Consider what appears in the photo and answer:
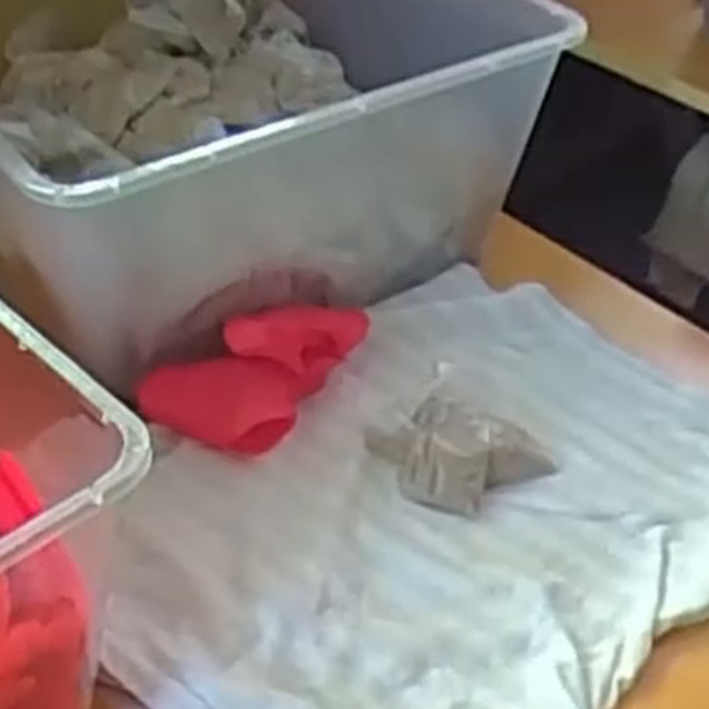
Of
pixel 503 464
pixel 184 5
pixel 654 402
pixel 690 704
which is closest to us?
pixel 690 704

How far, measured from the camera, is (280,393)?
56.2 cm

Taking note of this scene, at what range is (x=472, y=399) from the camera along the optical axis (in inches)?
22.86

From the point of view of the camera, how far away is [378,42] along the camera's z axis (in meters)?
0.79

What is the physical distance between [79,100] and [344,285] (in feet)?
0.62

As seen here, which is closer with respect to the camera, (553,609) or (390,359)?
(553,609)

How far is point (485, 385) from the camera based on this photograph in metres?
0.59

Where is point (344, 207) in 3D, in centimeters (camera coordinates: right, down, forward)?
(-0.5, -7.4, 61.1)

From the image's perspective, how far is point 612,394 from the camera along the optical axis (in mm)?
603

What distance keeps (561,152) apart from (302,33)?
35.53 inches

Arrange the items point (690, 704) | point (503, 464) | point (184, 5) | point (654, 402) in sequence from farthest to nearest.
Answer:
point (184, 5) → point (654, 402) → point (503, 464) → point (690, 704)

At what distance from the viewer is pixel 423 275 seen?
654 millimetres

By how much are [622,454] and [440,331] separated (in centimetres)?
10.8

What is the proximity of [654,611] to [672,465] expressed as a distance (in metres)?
0.09

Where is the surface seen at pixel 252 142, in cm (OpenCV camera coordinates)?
(-4.2, -8.7, 49.5)

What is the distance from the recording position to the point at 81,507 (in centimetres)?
33.1

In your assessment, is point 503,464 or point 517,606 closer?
point 517,606

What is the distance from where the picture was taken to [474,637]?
1.586 feet

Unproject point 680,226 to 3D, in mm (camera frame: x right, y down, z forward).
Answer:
(249, -99, 949)

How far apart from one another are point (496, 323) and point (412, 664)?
0.21 metres

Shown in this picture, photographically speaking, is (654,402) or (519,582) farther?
(654,402)

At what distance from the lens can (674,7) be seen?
33.57 inches

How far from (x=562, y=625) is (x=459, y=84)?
0.24 metres
